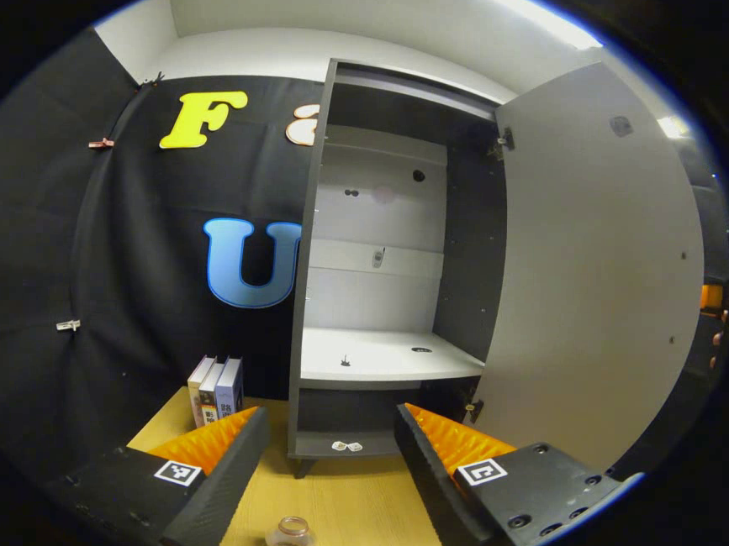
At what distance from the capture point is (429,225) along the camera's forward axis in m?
0.709

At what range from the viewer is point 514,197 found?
42.7 cm

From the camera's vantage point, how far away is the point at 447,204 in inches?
27.90

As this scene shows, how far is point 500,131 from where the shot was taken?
0.440 meters

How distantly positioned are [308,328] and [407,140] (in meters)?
0.643

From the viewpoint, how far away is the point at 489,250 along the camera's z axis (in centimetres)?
50.8

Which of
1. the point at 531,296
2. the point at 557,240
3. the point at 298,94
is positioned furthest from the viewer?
the point at 298,94

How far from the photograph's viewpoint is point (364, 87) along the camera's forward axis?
404 millimetres

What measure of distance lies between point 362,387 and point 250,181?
76.1cm

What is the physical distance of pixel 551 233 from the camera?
1.105 feet

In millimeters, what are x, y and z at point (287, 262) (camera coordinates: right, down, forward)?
(-224, -36, 765)

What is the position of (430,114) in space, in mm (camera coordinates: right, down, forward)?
(164, -406, 500)

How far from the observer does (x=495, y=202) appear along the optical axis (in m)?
0.493

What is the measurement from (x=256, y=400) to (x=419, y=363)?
583 millimetres

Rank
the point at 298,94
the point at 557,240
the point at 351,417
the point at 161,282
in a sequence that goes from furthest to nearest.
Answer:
the point at 298,94 > the point at 161,282 > the point at 351,417 > the point at 557,240

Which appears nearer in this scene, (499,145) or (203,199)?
(499,145)

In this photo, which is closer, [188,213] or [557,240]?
[557,240]

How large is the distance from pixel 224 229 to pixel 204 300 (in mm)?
253

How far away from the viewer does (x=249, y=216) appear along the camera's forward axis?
73.5cm

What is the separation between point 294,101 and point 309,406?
1.121 metres

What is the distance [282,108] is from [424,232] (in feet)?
2.318

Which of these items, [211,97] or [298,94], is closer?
[211,97]

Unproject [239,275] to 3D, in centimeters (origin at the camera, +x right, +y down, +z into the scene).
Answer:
(-36.7, 0.5, 73.0)
